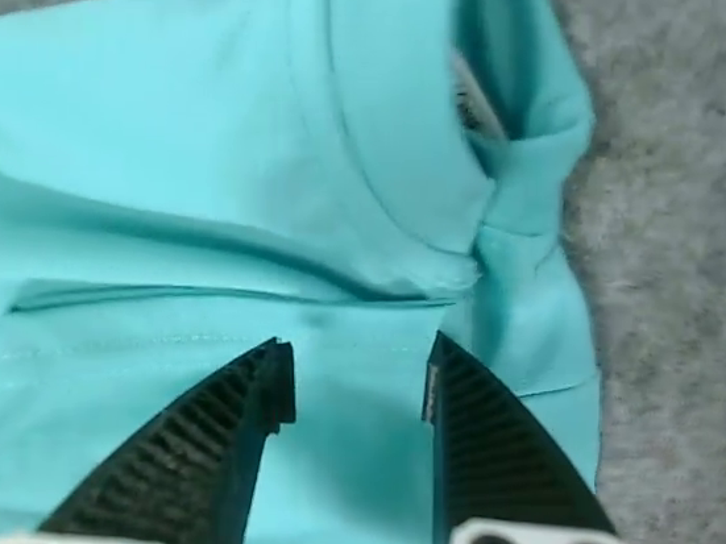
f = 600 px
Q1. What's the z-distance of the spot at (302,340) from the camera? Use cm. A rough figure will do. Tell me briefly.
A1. Approximately 14 cm.

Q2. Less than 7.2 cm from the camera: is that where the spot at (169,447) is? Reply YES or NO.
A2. NO

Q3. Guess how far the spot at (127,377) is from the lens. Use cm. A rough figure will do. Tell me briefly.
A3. I'd estimate 13 cm.

